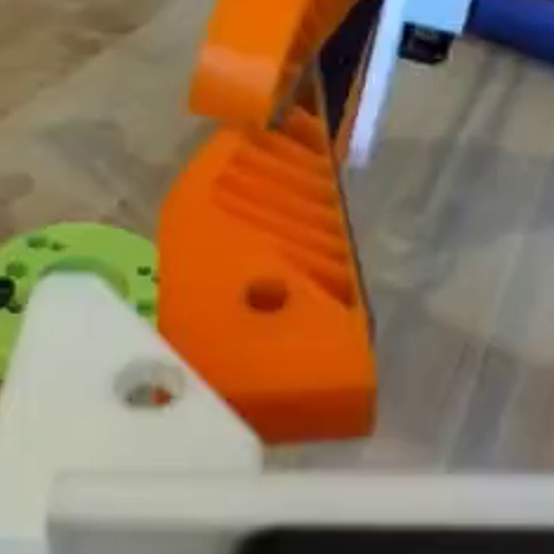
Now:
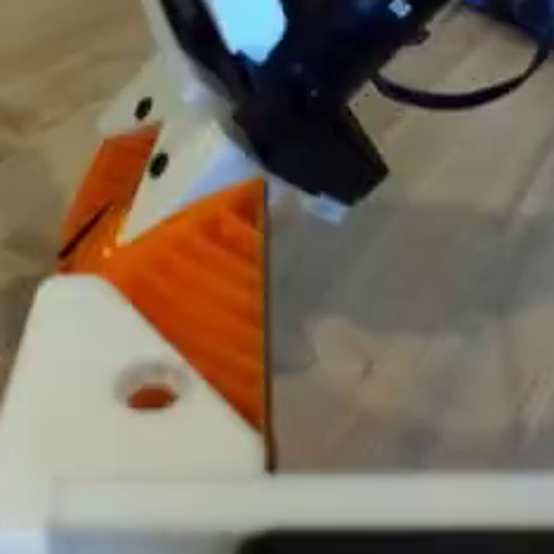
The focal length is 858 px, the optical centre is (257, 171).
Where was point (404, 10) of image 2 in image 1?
moved
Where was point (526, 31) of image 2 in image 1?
hidden
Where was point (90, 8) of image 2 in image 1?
out of view
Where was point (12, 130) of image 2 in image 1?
out of view
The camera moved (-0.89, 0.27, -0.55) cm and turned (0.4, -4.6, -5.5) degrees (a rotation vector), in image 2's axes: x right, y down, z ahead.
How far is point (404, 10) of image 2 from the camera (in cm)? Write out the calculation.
In image 1: it moved, so can't triangulate
Depth ≈ 28.1 cm
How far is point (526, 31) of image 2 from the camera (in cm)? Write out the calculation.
In image 1: hidden, so can't triangulate
Depth ≈ 68.3 cm
